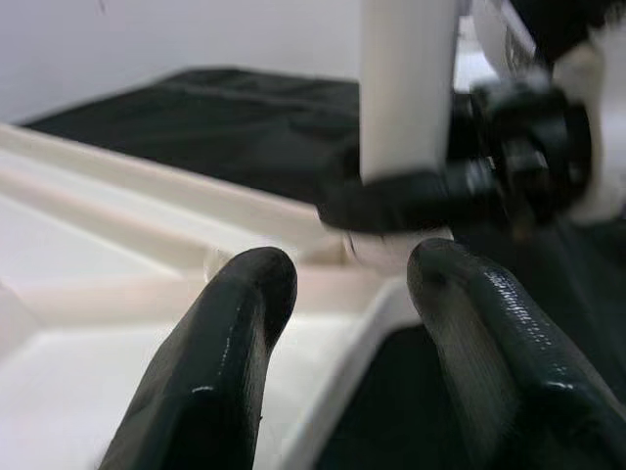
Query: Which lies at a shorter distance from the camera: the point at 319,406 or the point at 550,216?
Result: the point at 550,216
Query: How far is the point at 529,118 from where the picture was taken (cm)? Round it.
Result: approx. 12 cm
Query: closer to camera: the point at 561,60 or the point at 237,265?
Result: the point at 237,265
Query: What distance separates the white leg located at 406,89 from the point at 435,215 (cm)? Round it.
Result: approx. 4 cm
Query: Along the viewing direction, how far away is the white leg located at 406,89 (cm)? Round it.
Result: approx. 13 cm
Query: Let me know the depth of the point at 574,135. In cm, please. Round it.
Result: approx. 12 cm
